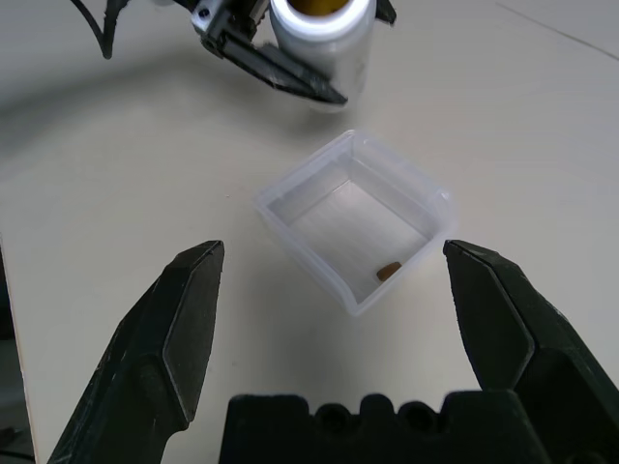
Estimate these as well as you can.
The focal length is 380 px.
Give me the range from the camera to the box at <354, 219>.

Depth: 0.296 metres.

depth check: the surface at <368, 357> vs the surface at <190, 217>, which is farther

Looks like the surface at <190, 217>.

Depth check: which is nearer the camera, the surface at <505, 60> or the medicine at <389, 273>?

It looks like the medicine at <389, 273> is nearer.

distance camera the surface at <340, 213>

0.300 metres.

